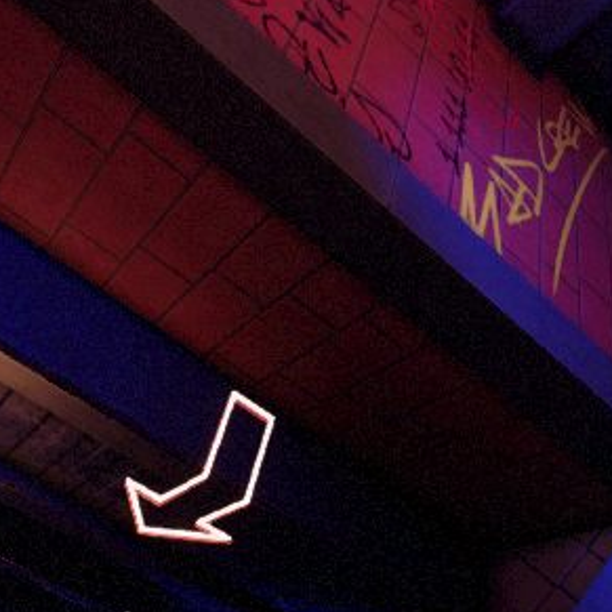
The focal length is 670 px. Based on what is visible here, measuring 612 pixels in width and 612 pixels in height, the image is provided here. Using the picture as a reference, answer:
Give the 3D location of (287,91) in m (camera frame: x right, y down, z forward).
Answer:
(-0.13, -1.14, 3.88)

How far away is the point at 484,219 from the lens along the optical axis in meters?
5.15

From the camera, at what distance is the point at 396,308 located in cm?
449

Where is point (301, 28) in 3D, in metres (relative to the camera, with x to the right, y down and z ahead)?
(-0.06, -1.75, 4.67)

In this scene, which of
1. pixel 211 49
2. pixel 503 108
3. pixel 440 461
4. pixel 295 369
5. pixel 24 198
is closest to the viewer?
pixel 211 49

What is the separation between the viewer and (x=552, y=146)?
6786mm

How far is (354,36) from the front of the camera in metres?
5.11

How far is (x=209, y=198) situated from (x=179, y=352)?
60.4 inches

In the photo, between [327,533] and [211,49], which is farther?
[327,533]

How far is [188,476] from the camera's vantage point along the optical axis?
16.8 feet

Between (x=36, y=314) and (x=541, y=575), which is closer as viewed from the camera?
(x=36, y=314)

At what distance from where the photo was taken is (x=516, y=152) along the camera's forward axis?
613 centimetres

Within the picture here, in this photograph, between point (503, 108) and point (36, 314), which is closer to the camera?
point (36, 314)

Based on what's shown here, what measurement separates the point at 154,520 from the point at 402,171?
410 cm

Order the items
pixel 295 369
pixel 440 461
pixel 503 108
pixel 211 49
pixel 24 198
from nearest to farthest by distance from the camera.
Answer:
pixel 211 49
pixel 24 198
pixel 295 369
pixel 440 461
pixel 503 108

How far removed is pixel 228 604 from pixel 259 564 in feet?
2.90

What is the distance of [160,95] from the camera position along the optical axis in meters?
3.79

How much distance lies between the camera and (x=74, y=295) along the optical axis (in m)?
5.06

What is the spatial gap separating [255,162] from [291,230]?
2.12 feet

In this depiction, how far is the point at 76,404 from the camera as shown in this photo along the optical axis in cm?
474

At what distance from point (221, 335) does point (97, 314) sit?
0.98 m

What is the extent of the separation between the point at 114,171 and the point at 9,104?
2.41 feet

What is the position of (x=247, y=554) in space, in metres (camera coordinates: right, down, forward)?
(-0.60, 2.49, 6.38)
